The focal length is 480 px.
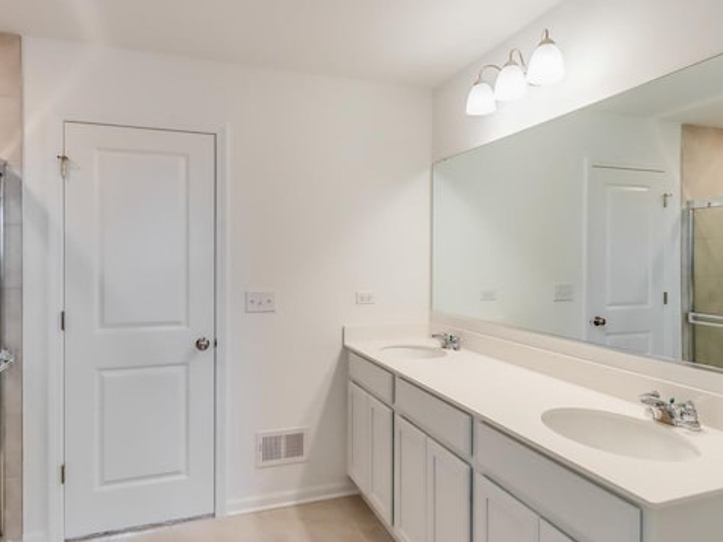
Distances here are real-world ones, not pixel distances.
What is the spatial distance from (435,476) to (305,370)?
1.11m

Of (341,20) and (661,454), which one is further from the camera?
(341,20)

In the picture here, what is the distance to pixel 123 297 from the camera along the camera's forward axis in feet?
7.90

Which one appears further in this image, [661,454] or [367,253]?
[367,253]

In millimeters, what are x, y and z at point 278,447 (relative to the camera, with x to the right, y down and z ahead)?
(-464, 980, 2666)

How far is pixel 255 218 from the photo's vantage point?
262cm

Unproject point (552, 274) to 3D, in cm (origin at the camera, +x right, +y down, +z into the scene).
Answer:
(84, 2, 214)

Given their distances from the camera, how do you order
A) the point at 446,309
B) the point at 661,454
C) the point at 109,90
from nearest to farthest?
the point at 661,454
the point at 109,90
the point at 446,309

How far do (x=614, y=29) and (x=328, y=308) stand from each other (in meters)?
1.84

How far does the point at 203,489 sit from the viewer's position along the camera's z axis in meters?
2.53

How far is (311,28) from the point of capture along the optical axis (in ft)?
7.24

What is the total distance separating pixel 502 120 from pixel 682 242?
107 centimetres

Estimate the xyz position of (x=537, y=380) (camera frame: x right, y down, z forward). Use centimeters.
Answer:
(70, 44, 193)

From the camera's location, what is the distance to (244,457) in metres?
2.61

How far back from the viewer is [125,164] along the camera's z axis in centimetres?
241

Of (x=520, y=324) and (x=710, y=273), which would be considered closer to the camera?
(x=710, y=273)

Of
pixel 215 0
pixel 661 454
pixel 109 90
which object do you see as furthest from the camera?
pixel 109 90

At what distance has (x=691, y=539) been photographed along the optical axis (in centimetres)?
103

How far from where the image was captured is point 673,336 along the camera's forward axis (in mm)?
1572

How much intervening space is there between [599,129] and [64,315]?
250 cm

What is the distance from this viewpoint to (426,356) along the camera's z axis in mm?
2663

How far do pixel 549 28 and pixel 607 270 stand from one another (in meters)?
1.04

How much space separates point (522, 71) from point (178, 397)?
90.2 inches
